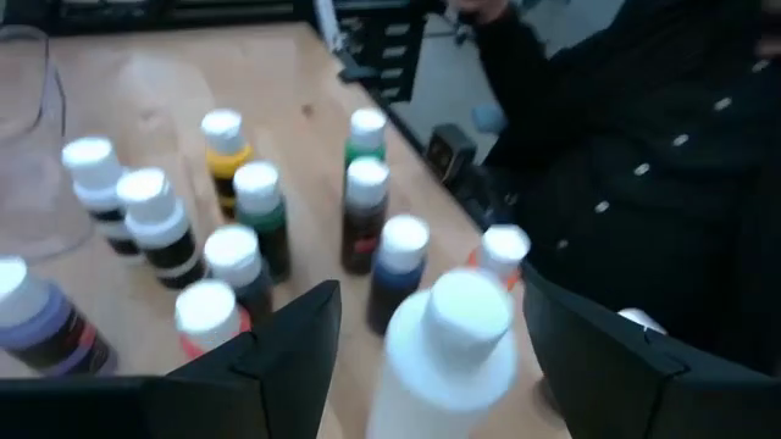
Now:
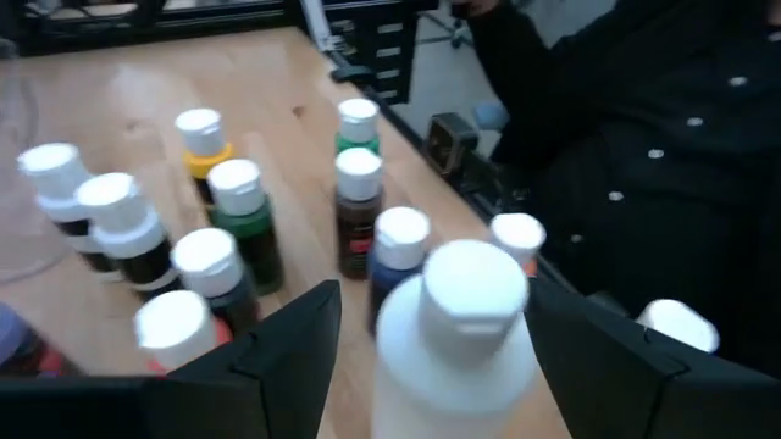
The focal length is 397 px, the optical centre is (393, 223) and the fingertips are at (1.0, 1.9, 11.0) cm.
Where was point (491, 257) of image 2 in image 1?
[481, 287]
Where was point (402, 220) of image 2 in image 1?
[405, 230]
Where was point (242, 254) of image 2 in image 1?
[260, 248]
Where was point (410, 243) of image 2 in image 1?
[411, 250]
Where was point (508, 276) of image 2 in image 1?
[495, 303]
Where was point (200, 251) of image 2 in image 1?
[229, 248]
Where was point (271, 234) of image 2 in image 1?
[284, 230]
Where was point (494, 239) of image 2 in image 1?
[485, 251]
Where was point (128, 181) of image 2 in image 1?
[161, 178]
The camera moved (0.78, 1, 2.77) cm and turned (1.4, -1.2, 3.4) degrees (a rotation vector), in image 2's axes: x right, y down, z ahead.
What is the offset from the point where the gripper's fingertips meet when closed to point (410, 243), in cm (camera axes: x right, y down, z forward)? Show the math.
Match in image 1: (411, 250)
Lens distortion: small
With the camera's turn undone = (411, 250) rotated by (-1.4, 1.2, -3.4) degrees = (421, 258)
Parallax in y = 258 − 243 = 15 px
Pixels from centre = 258 − 223 = 35 px
Depth = (focal length × move down − pixels from centre × move ahead) / parallax = (397 × 1 − 35 × 2.77) / 15 = (397 − 96.95) / 15 = 300.05 / 15 = 20.0 cm
Right of the camera = (x − centre x) × depth / focal length = (410 − 393) × 20.0 / 397 = 0.9 cm
Down from the camera = (y − centre y) × depth / focal length = (243 − 223) × 20.0 / 397 = 1.0 cm
Offset = (right, down, depth) − fingertips = (0.9, 1.0, 20.0) − (1.0, 1.9, 11.0) = (-0.1, -0.9, 9.0) cm
Would the fingertips close on that exact spot? no
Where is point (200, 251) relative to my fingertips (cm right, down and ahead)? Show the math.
Match in image 1: (229, 248)
Lens distortion: small
With the camera's turn undone = (229, 248) rotated by (-1.4, 1.2, -3.4) degrees = (240, 267)
Parallax in x = 240 − 200 = 40 px
Pixels from centre = 240 − 393 = -153 px
Depth = (focal length × move right − pixels from centre × move ahead) / parallax = (397 × 0.78 − (-153) × 2.77) / 40 = (309.66 − (-423.81)) / 40 = 733.47 / 40 = 18.3 cm
Right of the camera = (x − centre x) × depth / focal length = (200 − 393) × 18.3 / 397 = -8.9 cm
Down from the camera = (y − centre y) × depth / focal length = (251 − 223) × 18.3 / 397 = 1.3 cm
Offset = (right, down, depth) − fingertips = (-8.9, 1.3, 18.3) − (1.0, 1.9, 11.0) = (-9.9, -0.6, 7.3) cm
Would the fingertips close on that exact spot? no
